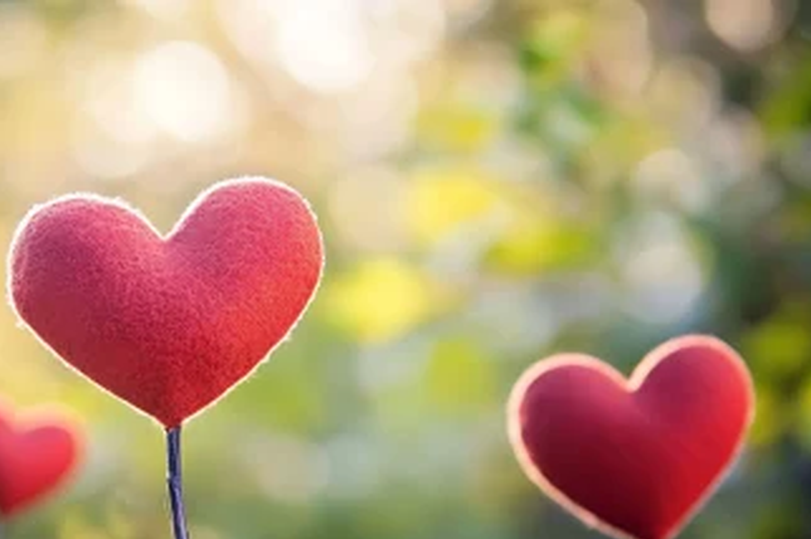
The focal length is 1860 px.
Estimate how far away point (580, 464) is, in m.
0.397
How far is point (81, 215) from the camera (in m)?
0.363
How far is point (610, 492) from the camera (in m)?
0.396
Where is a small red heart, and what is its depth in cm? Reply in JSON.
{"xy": [167, 290], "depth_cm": 36.4}
